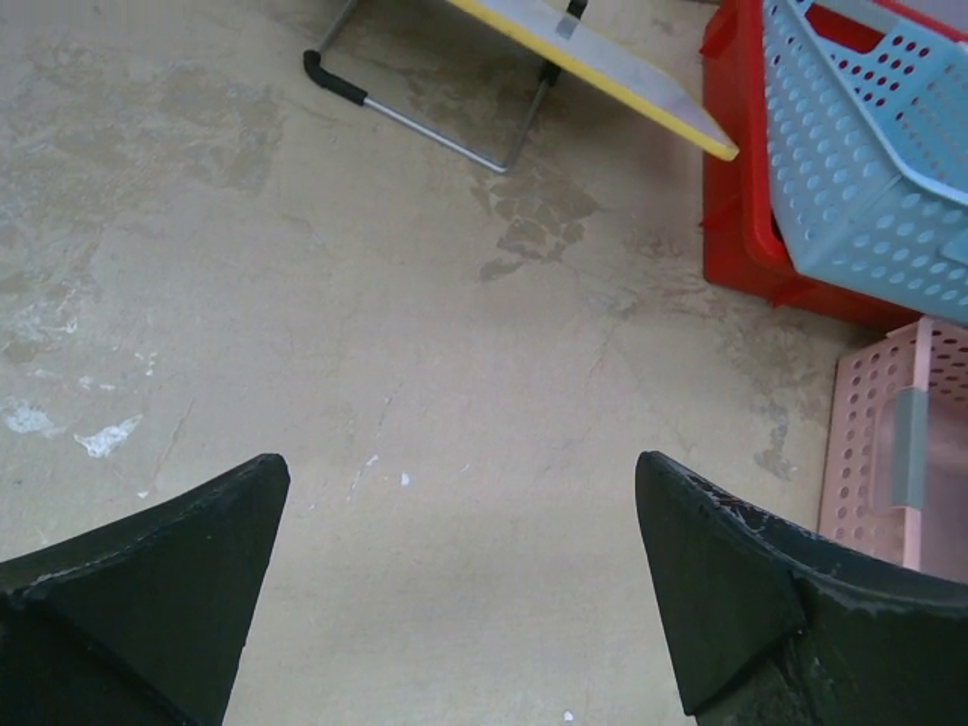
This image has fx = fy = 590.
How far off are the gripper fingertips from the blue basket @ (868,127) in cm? 31.8 cm
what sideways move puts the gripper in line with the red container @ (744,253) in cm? 18.5 cm to the right
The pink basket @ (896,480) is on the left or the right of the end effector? right
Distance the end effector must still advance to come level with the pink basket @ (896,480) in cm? 10.9 cm
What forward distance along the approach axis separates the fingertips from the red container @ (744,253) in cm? 24.9 cm
